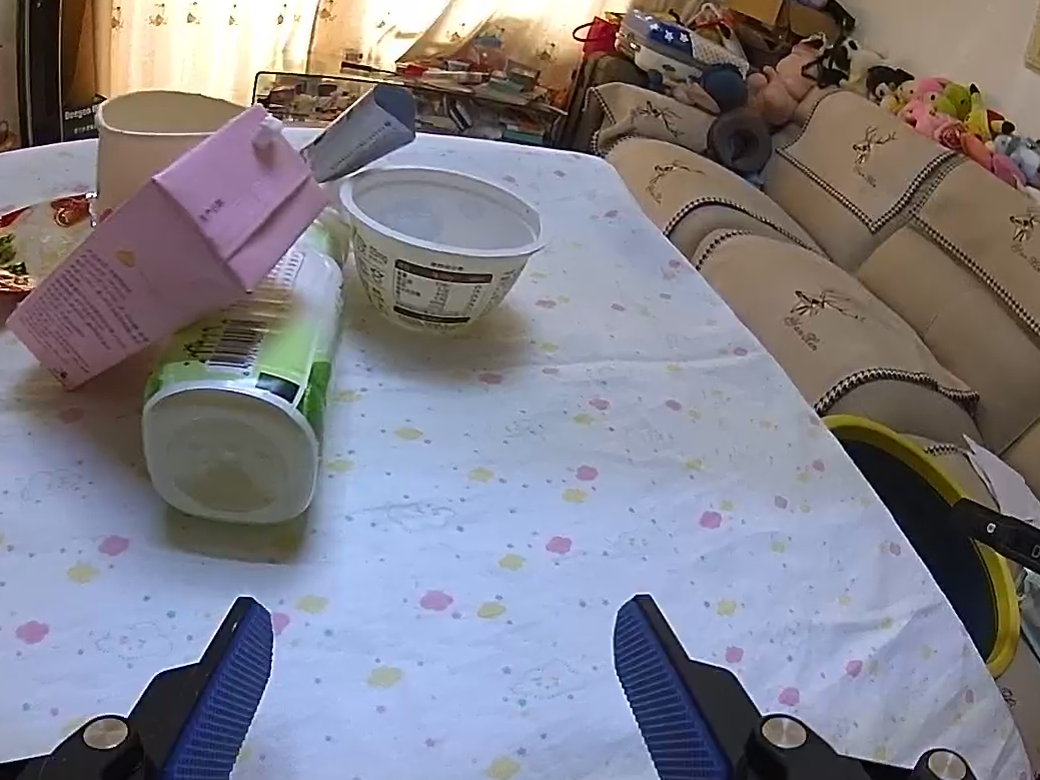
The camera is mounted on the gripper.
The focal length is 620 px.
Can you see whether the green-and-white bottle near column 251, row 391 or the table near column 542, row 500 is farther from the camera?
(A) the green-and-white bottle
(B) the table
B
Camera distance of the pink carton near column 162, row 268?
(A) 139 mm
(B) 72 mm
A
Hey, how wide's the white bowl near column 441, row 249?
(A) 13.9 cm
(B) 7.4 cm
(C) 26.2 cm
B
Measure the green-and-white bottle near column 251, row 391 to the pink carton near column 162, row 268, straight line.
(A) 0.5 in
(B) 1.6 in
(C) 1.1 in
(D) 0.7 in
B
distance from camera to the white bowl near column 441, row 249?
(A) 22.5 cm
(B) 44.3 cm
A
